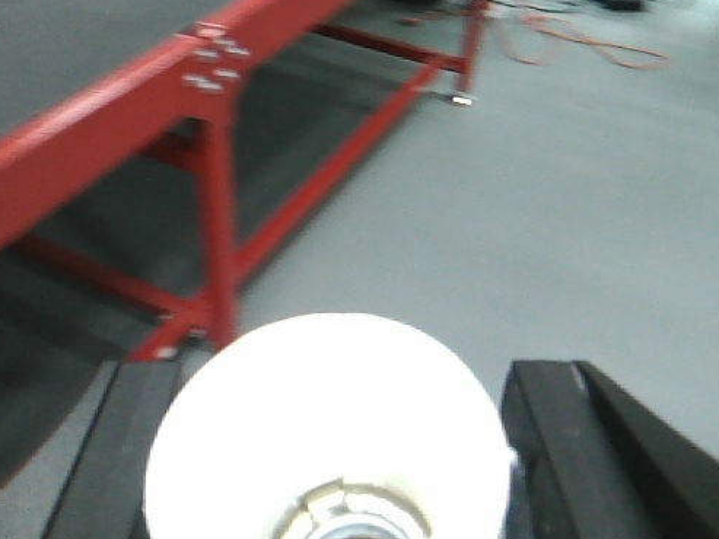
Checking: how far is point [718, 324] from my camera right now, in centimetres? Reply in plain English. Relative to the camera, point [718, 324] sits at a depth of 165.3cm.
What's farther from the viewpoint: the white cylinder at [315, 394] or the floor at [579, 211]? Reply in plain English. Comparing the white cylinder at [315, 394] with the floor at [579, 211], the object at greater depth is the floor.
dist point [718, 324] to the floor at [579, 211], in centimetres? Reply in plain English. Point [718, 324] and the floor at [579, 211] are 43.1cm apart.
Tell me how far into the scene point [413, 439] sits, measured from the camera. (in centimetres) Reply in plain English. The camera sees point [413, 439] at a depth of 13.1cm.
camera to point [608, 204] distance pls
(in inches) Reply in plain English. Seen from the camera, point [608, 204] lies at a depth of 76.2in.
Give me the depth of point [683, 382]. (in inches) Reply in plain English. From the lens, point [683, 382] is about 60.4in away.
